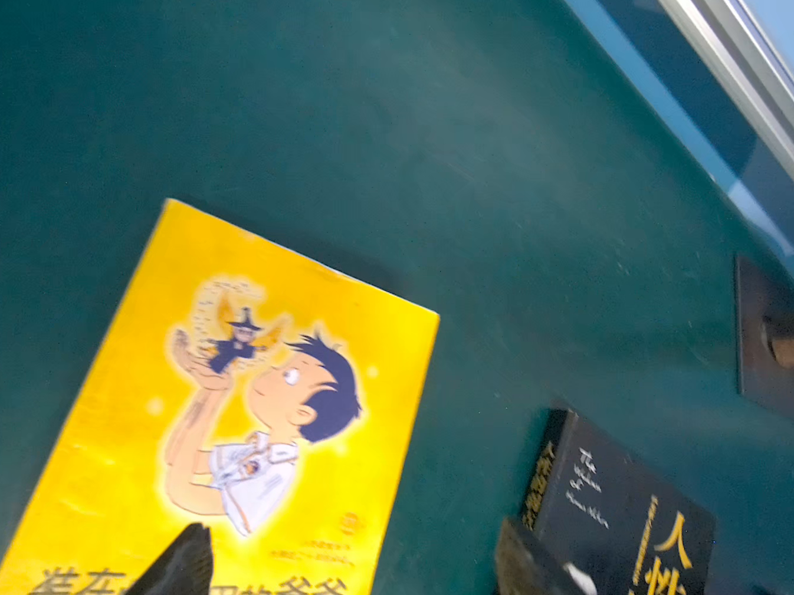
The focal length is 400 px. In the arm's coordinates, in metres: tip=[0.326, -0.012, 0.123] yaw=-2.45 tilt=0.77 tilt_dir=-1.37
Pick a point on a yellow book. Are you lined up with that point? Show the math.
Yellow book: at (224, 407)
Spot straight below the gripper: (265, 435)
Error right in the image ≈ -0.019 m
Error up in the image ≈ 0.012 m
Image right, in the arm's axes = (cos(yaw), sin(yaw)) = (cos(-2.45), sin(-2.45)) = (-0.770, -0.638)
Image up, in the arm's axes = (-sin(yaw), cos(yaw)) = (0.638, -0.770)
Move = error right * image right + error up * image up = -0.019 * (-0.770, -0.638) + 0.012 * (0.638, -0.770) = (0.022, 0.003) m
New position = tip + move = (0.326, -0.012) + (0.022, 0.003) = (0.348, -0.009) m
Length of the move = sqrt(0.022^2 + 0.003^2) = 0.022 m
Lined up (within 0.02 m)? 0.022 >= 0.02, so no
